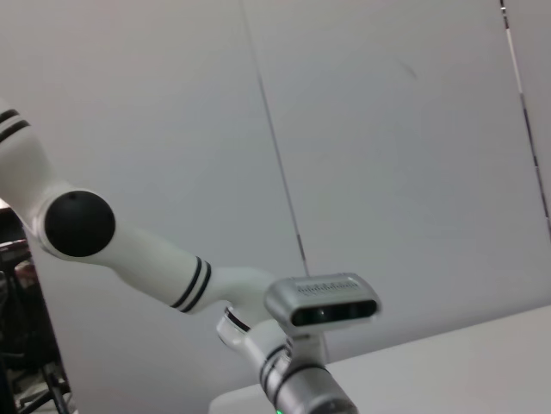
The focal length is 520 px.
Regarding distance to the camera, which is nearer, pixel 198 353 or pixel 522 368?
pixel 522 368

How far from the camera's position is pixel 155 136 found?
0.789m

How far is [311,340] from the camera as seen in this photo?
443 mm

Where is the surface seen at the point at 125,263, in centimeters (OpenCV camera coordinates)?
(-13.9, 4.9, 46.8)

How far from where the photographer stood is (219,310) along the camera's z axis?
830mm

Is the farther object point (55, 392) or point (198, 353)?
point (55, 392)

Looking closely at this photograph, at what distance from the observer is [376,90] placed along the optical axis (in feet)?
2.671

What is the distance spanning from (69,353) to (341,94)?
580mm

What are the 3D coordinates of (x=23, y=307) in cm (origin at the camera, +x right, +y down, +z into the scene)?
(-122.6, 47.2, 250.6)

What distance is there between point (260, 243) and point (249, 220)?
0.041m

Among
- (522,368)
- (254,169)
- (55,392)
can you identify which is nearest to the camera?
(522,368)

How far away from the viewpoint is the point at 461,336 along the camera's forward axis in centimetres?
83.0

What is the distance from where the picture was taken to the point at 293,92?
0.801 metres

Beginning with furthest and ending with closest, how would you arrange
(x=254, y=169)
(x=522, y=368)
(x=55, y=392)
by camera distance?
(x=55, y=392) > (x=254, y=169) > (x=522, y=368)

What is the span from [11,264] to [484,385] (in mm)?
2382

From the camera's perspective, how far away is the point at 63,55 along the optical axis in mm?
765

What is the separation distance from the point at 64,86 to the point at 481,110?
2.097ft

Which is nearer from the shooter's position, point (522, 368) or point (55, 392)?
point (522, 368)

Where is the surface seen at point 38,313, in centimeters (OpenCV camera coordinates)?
(-116.1, 50.3, 251.7)

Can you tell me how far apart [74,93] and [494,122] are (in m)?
0.648

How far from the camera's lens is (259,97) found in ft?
2.616

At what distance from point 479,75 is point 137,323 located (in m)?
0.662

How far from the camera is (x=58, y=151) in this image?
77.8 centimetres
